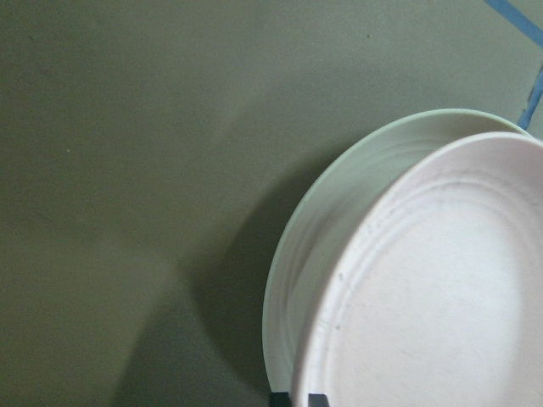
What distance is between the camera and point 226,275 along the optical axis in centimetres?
21.4

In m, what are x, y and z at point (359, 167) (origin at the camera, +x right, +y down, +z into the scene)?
(0.050, -0.022, 0.225)

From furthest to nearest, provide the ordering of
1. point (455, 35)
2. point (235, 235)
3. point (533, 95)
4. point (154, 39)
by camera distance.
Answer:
1. point (533, 95)
2. point (455, 35)
3. point (235, 235)
4. point (154, 39)

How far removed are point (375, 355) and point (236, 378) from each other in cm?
8.0

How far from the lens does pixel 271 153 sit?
0.703 ft

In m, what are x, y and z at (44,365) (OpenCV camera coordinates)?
(-0.111, 0.078, 0.192)

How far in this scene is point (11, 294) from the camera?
18.4cm

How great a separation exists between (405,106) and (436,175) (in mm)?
63

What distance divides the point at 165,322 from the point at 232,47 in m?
0.147

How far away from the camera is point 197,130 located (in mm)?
201

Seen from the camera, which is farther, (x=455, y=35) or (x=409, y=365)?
(x=455, y=35)

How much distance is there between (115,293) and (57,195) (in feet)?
0.182

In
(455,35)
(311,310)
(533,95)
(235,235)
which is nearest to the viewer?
(311,310)

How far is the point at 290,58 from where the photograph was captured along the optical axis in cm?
21.2

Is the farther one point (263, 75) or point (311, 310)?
point (263, 75)

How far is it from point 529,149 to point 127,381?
0.778 feet

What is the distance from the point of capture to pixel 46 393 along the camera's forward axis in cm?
19.4

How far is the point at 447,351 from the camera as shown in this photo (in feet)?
0.700

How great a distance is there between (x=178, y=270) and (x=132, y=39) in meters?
0.116

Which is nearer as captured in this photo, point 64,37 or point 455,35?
point 64,37

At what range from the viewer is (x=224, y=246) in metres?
0.212

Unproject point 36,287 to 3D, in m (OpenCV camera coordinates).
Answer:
(-0.112, 0.039, 0.187)

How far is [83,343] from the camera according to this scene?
19.7 cm
